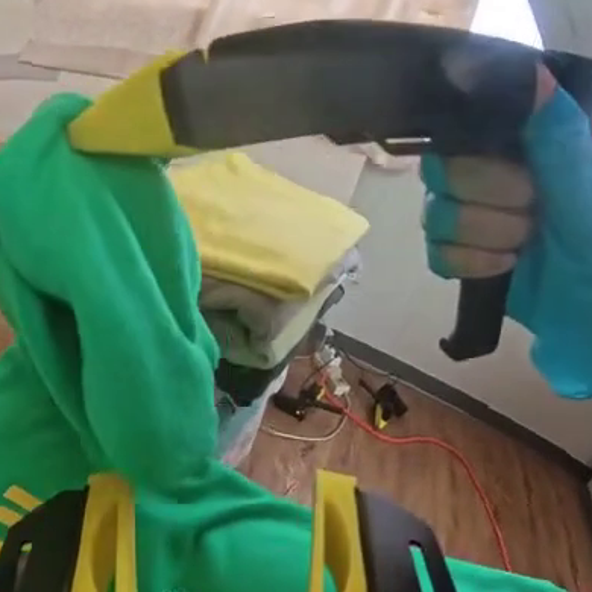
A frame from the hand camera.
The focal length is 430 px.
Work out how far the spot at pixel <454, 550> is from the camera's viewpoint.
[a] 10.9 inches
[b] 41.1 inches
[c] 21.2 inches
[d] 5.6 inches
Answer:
[b]
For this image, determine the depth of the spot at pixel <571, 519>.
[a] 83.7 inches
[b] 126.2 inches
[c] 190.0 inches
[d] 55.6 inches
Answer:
[d]
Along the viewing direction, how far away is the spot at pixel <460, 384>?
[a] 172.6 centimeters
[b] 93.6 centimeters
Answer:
[a]
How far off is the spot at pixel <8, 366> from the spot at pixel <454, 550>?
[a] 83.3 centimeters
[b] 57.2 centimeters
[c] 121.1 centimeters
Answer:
[c]
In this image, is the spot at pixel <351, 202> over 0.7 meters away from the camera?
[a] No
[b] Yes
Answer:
[b]
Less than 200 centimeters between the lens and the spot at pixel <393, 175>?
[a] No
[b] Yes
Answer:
[b]
